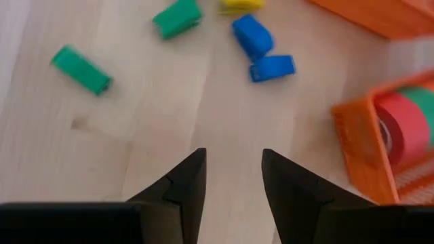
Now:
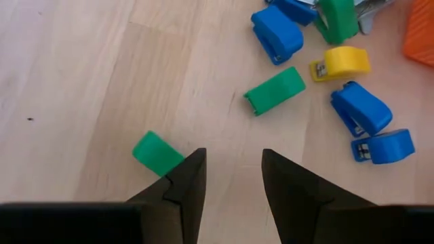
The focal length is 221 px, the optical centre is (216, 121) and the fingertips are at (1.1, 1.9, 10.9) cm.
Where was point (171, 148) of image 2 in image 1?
[92, 66]
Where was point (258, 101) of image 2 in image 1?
[163, 25]
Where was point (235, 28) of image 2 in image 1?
out of view
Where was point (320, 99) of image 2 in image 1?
[223, 31]
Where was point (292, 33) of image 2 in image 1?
out of view
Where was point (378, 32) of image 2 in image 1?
out of view
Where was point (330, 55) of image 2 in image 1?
out of view
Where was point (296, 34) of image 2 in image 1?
out of view
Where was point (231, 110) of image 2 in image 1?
[144, 37]
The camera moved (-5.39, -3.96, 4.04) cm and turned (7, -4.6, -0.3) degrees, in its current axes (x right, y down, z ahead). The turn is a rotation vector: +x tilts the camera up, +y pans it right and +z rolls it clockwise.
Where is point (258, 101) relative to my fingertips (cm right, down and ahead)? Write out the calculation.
Match in image 1: (163, 25)
Lens distortion: small
Corrected for the turn = (163, 25) rotated by (-7, 4.6, 0.3) degrees = (184, 57)
Disparity in x = 184 - 258 = -74 px
Pixels from centre = 184 - 216 = -32 px
Depth = (focal length * move right - pixels from centre * move ahead) / disparity = (221 * (-5.39) - (-32) * 4.04) / (-74) = (-1191.19 - (-129.28)) / (-74) = -1061.91 / (-74) = 14.4 cm
Right of the camera = (x - centre x) * depth / focal length = (258 - 216) * 14.4 / 221 = 2.7 cm
Down from the camera = (y - centre y) * depth / focal length = (101 - 121) * 14.4 / 221 = -1.3 cm
Offset = (right, down, depth) - fingertips = (2.7, -1.3, 14.4) - (1.1, 1.9, 10.9) = (1.6, -3.2, 3.5) cm
Between the fingers? no
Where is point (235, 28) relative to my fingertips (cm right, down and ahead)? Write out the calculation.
Match in image 1: out of view, so can't triangulate
Estimated depth ≈ 16.0 cm
Right of the camera = (x - centre x) * depth / focal length = (235 - 216) * 16.0 / 221 = 1.4 cm
Down from the camera = (y - centre y) * depth / focal length = (28 - 121) * 16.0 / 221 = -6.7 cm
Offset = (right, down, depth) - fingertips = (1.4, -6.7, 16.0) - (1.1, 1.9, 10.9) = (0.3, -8.6, 5.1) cm
Between the fingers? no
